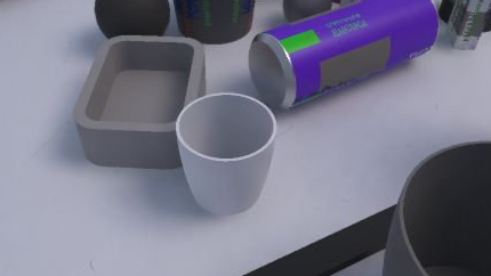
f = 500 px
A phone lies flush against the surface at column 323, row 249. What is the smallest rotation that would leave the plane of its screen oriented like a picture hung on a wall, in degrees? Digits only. 90
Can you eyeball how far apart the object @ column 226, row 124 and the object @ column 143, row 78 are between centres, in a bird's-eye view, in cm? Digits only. 8
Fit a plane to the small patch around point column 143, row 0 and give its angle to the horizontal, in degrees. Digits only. 49
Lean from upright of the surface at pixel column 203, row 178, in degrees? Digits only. 5
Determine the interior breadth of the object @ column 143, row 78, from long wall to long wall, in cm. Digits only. 6
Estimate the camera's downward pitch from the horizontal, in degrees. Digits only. 44
